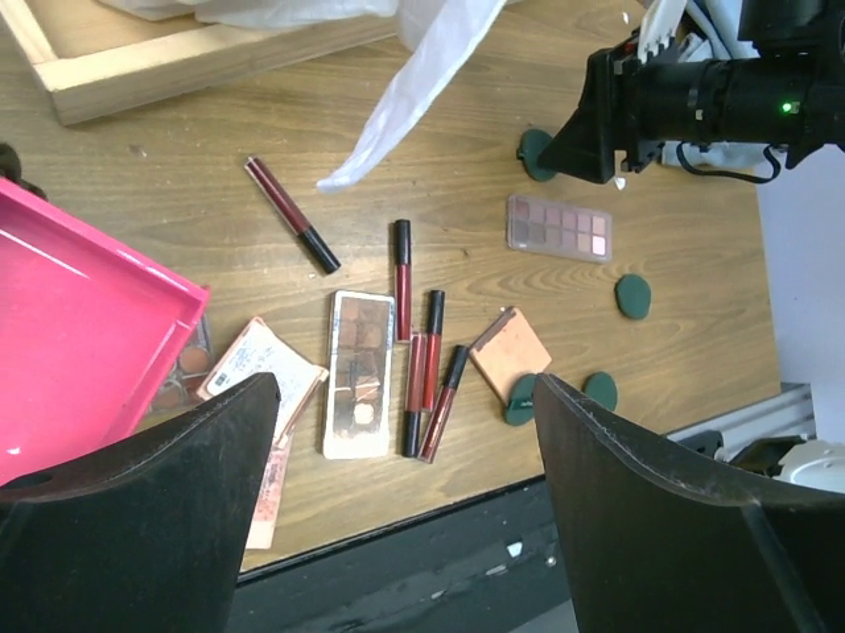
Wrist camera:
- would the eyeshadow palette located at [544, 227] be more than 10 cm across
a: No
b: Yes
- a
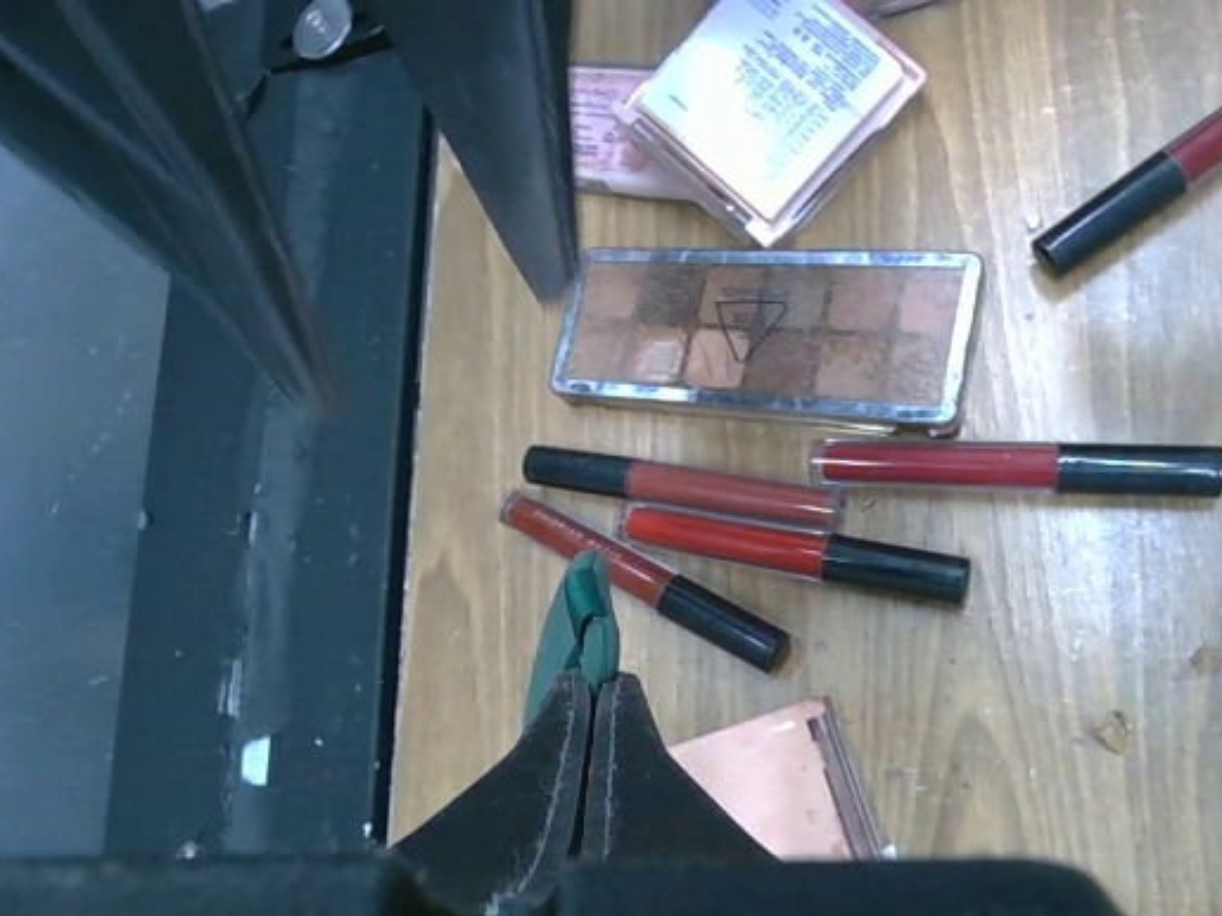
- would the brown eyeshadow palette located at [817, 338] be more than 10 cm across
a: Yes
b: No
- b
